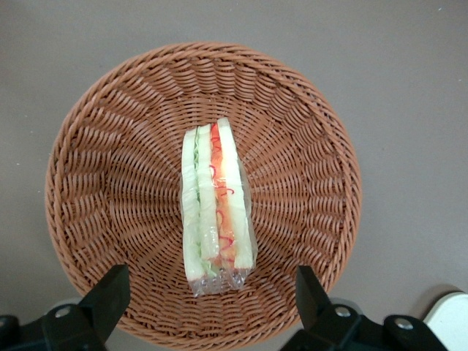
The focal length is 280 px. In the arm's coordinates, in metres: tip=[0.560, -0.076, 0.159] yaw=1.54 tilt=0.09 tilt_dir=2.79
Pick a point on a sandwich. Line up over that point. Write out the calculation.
Sandwich: at (216, 208)
Going straight down, the gripper lands at: (216, 253)
Gap right in the image ~ 0.000 m
Gap up in the image ~ 0.027 m
Image right, in the arm's axes = (cos(yaw), sin(yaw)) = (cos(1.54), sin(1.54)) = (0.031, 1.000)
Image up, in the arm's axes = (-sin(yaw), cos(yaw)) = (-1.000, 0.031)
Move = gap right * image right + gap up * image up = 0.000 * (0.031, 1.000) + 0.027 * (-1.000, 0.031) = (-0.027, 0.001) m
Target = tip + move = (0.560, -0.076) + (-0.027, 0.001) = (0.533, -0.075) m
Length of the move = sqrt((-0.027)**2 + 0.001**2) = 0.027 m
Lined up before moving (within 0.02 m)? 0.027 >= 0.02, so no
